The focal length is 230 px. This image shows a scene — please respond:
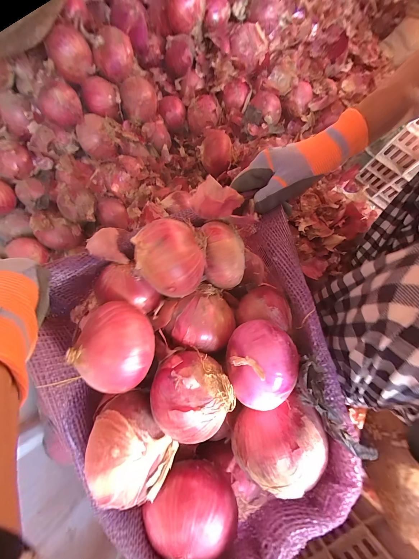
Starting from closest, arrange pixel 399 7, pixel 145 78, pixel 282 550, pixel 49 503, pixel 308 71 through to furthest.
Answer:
pixel 282 550 → pixel 49 503 → pixel 145 78 → pixel 308 71 → pixel 399 7

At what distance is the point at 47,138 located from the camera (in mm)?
435

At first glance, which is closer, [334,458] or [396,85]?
[334,458]

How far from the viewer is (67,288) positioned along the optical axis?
23.5cm

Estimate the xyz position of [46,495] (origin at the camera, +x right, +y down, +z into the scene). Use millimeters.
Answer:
(-244, 324, 341)

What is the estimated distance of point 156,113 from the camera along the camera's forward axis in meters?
0.52

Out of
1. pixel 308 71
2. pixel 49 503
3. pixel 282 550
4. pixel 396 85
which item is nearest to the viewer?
pixel 282 550

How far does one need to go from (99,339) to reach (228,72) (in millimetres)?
642

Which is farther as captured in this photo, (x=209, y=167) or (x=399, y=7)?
(x=399, y=7)

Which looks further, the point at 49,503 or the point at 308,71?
the point at 308,71

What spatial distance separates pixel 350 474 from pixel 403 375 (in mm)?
95

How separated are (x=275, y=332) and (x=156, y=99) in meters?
0.58

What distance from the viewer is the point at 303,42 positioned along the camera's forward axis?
0.56 meters

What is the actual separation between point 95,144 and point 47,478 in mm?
590

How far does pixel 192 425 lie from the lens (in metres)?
0.18

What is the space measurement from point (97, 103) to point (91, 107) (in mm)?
15

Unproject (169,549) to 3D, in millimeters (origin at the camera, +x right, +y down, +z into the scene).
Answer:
(-32, 220, 185)

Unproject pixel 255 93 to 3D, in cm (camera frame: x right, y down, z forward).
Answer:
(11.1, -45.3, 55.4)

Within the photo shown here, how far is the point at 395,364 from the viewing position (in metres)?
0.17

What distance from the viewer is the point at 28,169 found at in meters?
0.44

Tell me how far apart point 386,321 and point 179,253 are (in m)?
0.17

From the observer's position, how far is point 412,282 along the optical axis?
6.10 inches

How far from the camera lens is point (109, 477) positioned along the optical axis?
0.549 ft
